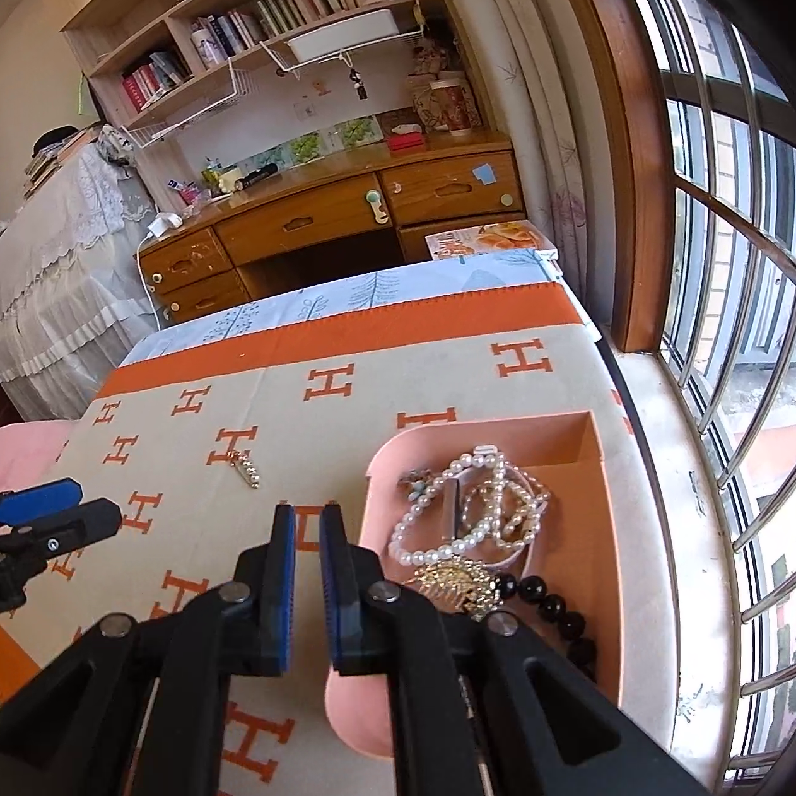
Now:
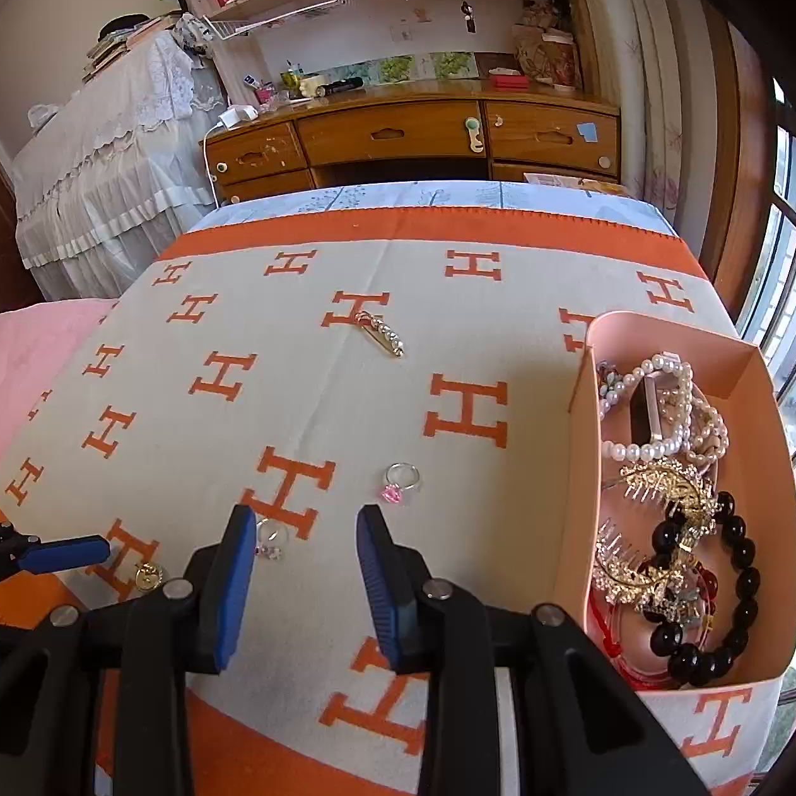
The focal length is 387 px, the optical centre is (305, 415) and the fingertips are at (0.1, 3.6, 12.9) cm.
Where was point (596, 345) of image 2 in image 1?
[384, 470]
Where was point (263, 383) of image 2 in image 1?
[166, 518]
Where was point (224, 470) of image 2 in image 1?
[142, 589]
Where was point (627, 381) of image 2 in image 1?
[436, 484]
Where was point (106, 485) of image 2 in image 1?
[69, 603]
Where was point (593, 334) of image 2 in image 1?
[381, 459]
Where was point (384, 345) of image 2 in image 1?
[246, 480]
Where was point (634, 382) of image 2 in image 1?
[442, 484]
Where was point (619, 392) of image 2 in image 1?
[430, 495]
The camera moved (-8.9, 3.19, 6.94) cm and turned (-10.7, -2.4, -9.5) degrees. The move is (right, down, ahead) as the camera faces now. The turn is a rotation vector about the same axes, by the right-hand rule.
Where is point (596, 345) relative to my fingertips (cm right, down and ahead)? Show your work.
In image 1: (384, 470)
Lens distortion: too large to triangulate
Depth by eye ≈ 15.5 cm
Right of the camera ≈ 15.0 cm
Down from the camera ≈ -3.6 cm
From the fingertips = (right, down, depth) - fingertips = (15.0, -3.6, 15.5) - (0.1, 3.6, 12.9) = (14.9, -7.2, 2.6) cm
Is that point where the fingertips would close? no
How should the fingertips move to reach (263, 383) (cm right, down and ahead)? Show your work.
In image 1: (166, 518)
Lens distortion: too large to triangulate
Depth by eye ≈ 26.0 cm
Right of the camera = (x - centre x) · depth / focal length = (263 - 305) · 26.0 / 387 = -2.8 cm
Down from the camera = (y - centre y) · depth / focal length = (383 - 415) · 26.0 / 387 = -2.1 cm
From the fingertips = (right, down, depth) - fingertips = (-2.8, -2.1, 26.0) - (0.1, 3.6, 12.9) = (-2.9, -5.7, 13.1) cm
Is that point where the fingertips would close? no
